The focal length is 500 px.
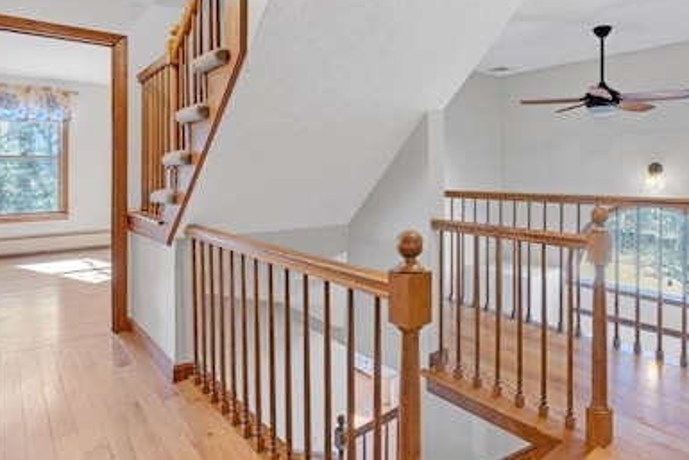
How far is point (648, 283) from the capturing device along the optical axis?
584cm

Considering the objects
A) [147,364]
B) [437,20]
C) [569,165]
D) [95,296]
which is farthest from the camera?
[569,165]

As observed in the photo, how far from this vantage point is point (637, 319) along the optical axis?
3.12 meters

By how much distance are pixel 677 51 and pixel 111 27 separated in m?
5.32

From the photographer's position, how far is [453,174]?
619cm

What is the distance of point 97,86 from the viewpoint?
7.61 m

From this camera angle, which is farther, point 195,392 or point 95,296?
point 95,296

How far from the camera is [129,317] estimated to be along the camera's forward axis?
386cm

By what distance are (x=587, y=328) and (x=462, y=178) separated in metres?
2.75

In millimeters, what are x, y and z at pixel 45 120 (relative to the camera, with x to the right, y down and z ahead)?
(-4039, -1554, 7326)

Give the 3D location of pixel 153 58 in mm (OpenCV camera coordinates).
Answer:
(-1361, -1264, 3707)

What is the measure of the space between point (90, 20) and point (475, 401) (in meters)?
3.50

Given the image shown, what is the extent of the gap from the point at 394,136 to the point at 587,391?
1796 mm

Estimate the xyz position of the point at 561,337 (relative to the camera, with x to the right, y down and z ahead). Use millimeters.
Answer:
(1580, 766, 3539)

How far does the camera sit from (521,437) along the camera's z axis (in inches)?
96.4

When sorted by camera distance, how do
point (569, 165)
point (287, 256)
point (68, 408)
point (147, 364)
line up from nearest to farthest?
1. point (287, 256)
2. point (68, 408)
3. point (147, 364)
4. point (569, 165)

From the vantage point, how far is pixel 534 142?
20.4 ft

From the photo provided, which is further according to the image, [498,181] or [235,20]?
[498,181]

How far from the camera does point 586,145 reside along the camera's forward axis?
18.6 ft

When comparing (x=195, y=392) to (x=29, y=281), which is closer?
(x=195, y=392)

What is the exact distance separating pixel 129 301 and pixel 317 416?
158 cm

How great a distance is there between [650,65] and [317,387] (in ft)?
15.7

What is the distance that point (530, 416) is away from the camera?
2.46 meters
